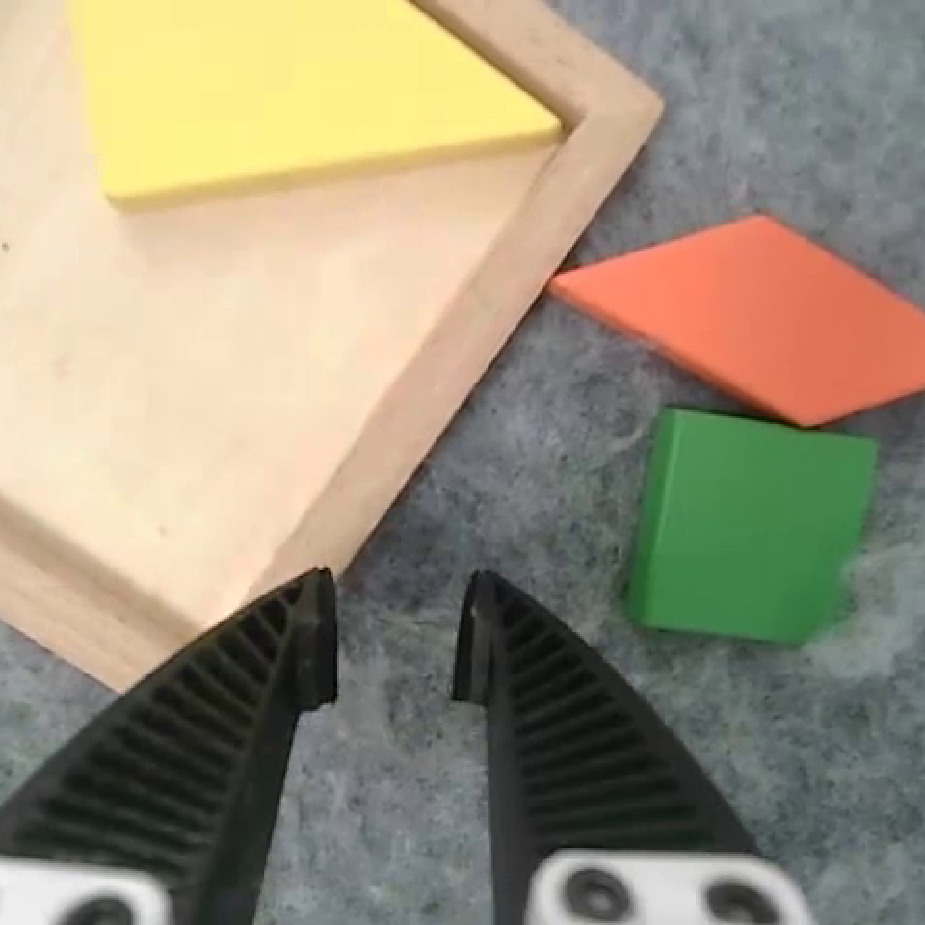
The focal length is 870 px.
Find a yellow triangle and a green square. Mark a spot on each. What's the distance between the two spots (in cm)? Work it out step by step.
Yellow triangle: pixel (293, 87), depth ≈ 12.8 cm
Green square: pixel (752, 527), depth ≈ 14.1 cm
Gap across the image ≈ 9.8 cm
Depth gap = 14.1 - 12.8 = 1.3 cm
Distance = √(gap across the image² + depth gap²) = √(9.8² + 1.3²) = 9.9 cm
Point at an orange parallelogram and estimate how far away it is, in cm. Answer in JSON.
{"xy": [773, 318], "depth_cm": 13.8}
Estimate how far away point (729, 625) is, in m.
0.142
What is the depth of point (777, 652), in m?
0.153
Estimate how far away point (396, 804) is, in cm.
14.7
